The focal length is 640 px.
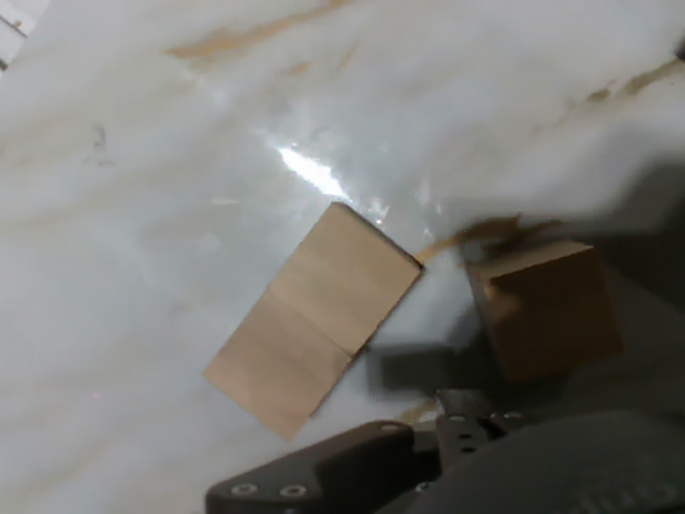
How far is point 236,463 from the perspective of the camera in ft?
1.114

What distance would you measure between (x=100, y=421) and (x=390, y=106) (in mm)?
222

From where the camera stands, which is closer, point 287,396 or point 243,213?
point 287,396

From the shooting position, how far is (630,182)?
319 mm

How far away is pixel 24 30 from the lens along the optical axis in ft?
1.090

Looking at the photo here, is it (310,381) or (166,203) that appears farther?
(166,203)

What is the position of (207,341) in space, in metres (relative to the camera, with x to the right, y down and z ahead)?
(-0.070, 0.044, 0.336)

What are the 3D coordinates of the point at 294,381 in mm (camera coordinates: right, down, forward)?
(-21, 56, 288)

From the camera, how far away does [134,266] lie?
0.336m

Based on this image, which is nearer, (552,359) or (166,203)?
(552,359)

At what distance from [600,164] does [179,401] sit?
24.6 centimetres

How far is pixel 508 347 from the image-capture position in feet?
0.917

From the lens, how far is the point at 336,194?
0.328m

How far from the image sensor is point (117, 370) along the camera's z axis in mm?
339

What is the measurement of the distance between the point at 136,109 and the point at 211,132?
40 mm

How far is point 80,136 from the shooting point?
13.12 inches

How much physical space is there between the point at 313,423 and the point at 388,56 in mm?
191

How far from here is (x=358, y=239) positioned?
0.282 metres

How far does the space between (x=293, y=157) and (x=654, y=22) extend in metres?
0.188

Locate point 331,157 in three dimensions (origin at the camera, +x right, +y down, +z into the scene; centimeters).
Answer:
(-0.5, -5.0, 32.6)

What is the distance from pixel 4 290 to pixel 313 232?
0.174m
